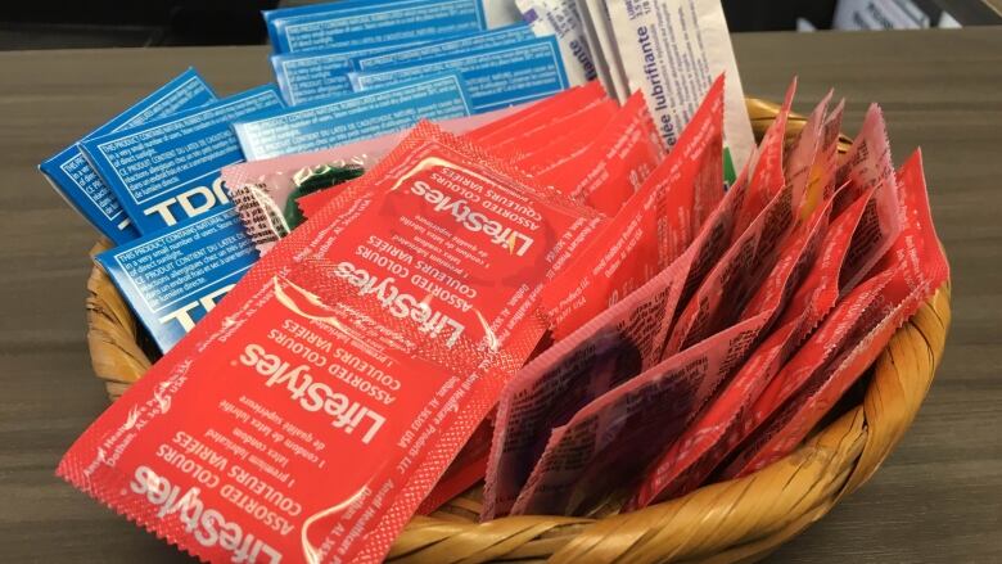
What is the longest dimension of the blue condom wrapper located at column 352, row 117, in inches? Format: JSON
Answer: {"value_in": 2.1}
